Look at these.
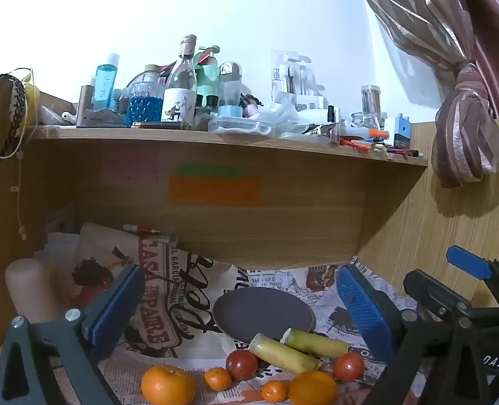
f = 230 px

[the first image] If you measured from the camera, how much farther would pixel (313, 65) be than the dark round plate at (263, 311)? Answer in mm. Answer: 81
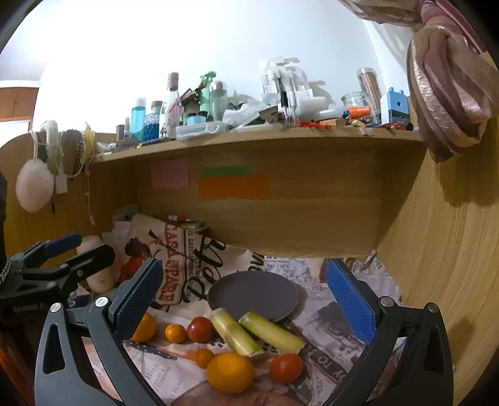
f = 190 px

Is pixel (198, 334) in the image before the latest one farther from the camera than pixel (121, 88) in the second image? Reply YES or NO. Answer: NO.
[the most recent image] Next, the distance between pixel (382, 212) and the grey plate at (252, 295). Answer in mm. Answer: 391
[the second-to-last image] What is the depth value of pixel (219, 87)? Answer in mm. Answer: 386
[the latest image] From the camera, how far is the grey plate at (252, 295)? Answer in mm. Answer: 400
